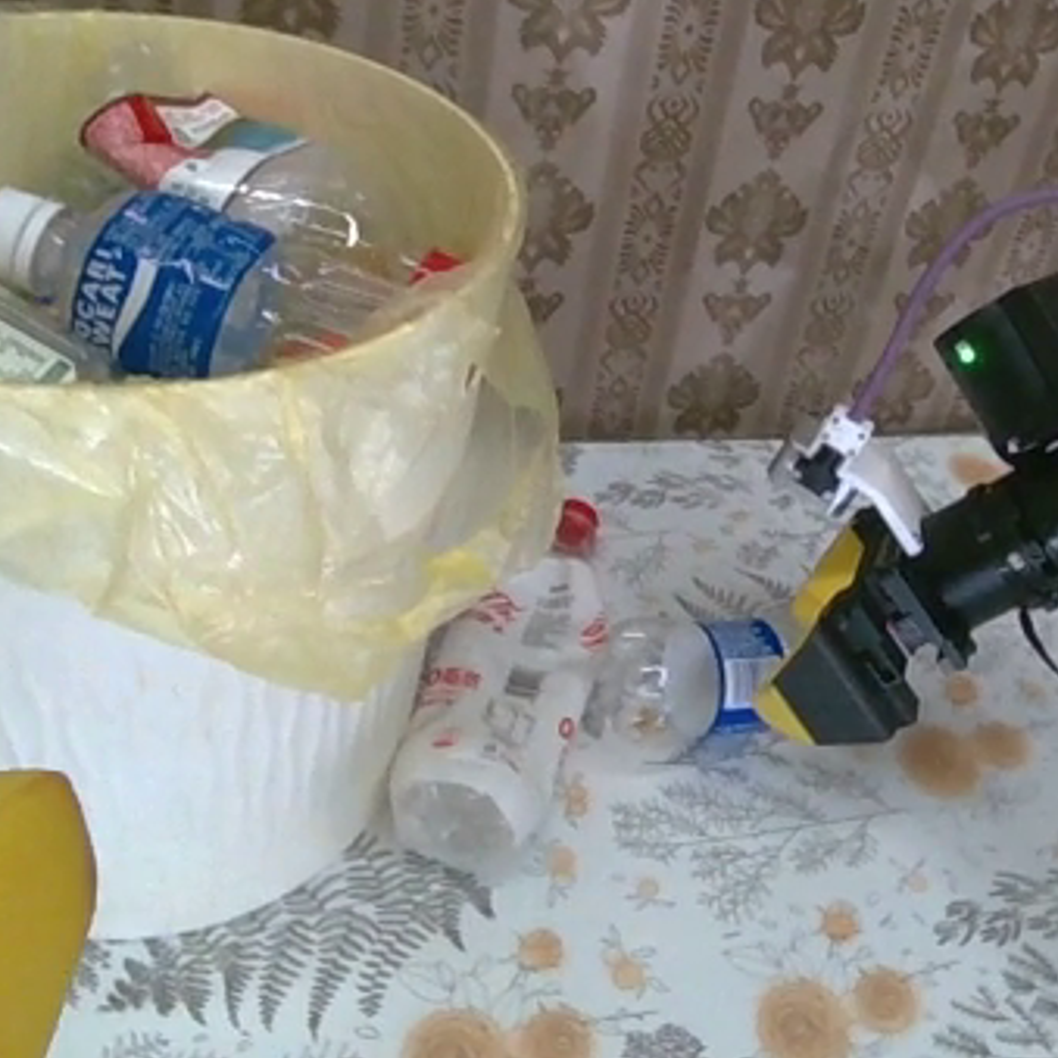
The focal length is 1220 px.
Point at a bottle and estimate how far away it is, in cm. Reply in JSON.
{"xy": [675, 685], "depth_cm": 61.1}
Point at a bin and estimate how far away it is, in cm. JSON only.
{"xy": [163, 591], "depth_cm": 33.0}
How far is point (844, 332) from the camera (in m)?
0.84
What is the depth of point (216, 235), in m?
0.40
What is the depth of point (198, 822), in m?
0.44
